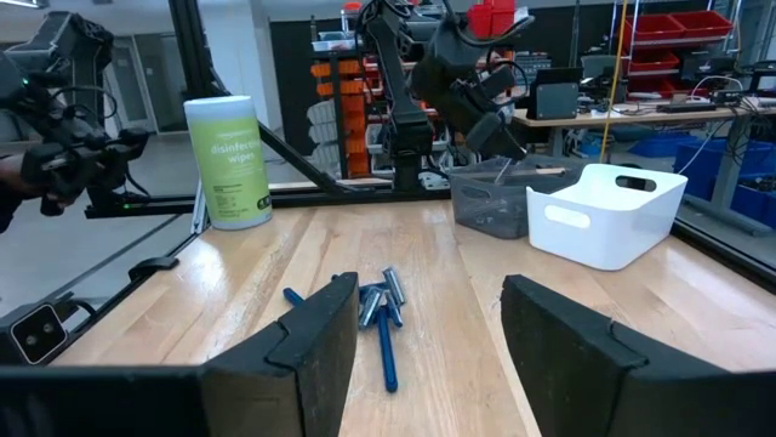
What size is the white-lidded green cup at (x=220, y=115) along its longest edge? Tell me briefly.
Looks like 20.9 cm.

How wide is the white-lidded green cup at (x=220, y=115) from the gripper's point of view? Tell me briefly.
About 10.1 cm, judging by the image.

